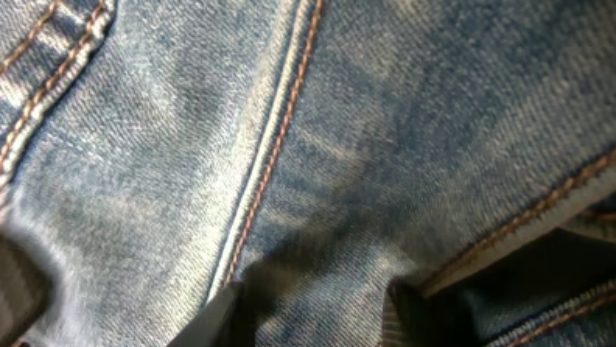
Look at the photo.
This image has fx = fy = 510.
(1) Is the robot's tool lined up with the jeans at (313, 72), allowing 1 inch of error? (Y/N)
Solution: N
(2) I'd like the distance from the camera to the jeans at (313, 72). (Unit: inches)
Solution: 3.2
